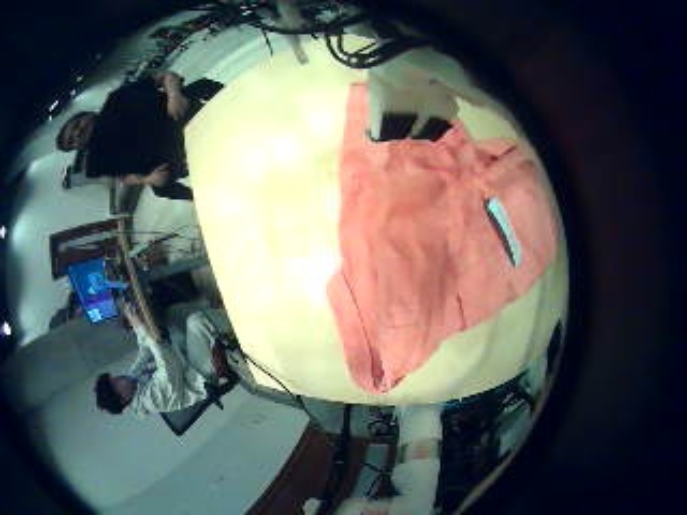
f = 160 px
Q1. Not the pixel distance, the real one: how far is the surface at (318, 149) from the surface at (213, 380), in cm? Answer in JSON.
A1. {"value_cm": 128.4}

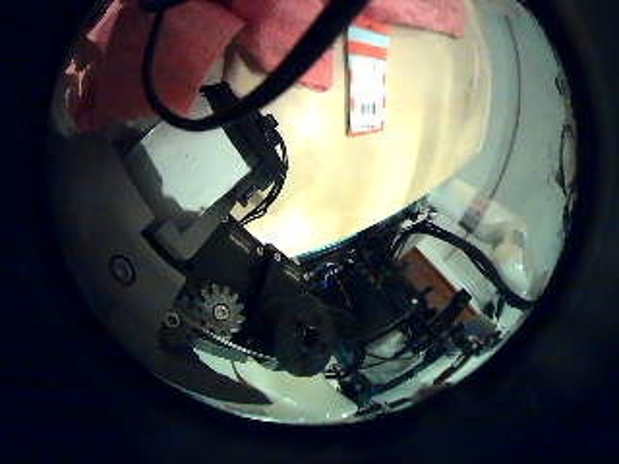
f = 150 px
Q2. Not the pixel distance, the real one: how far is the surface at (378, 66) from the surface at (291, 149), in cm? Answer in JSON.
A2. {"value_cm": 9.4}

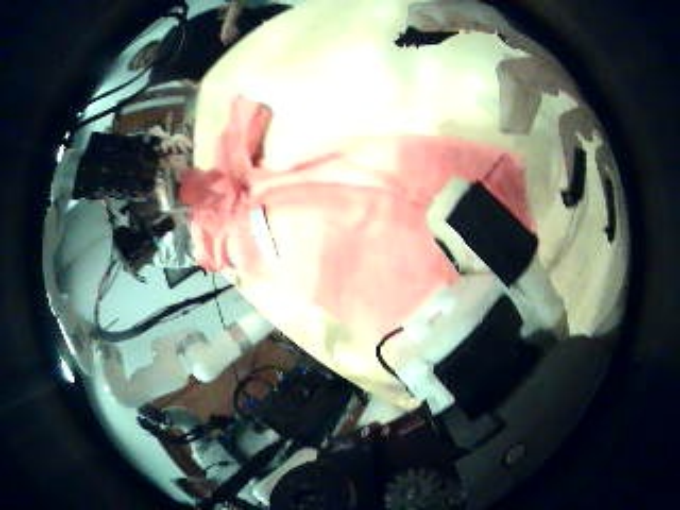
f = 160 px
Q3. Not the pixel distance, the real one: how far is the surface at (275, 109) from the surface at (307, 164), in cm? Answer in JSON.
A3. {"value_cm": 11.6}

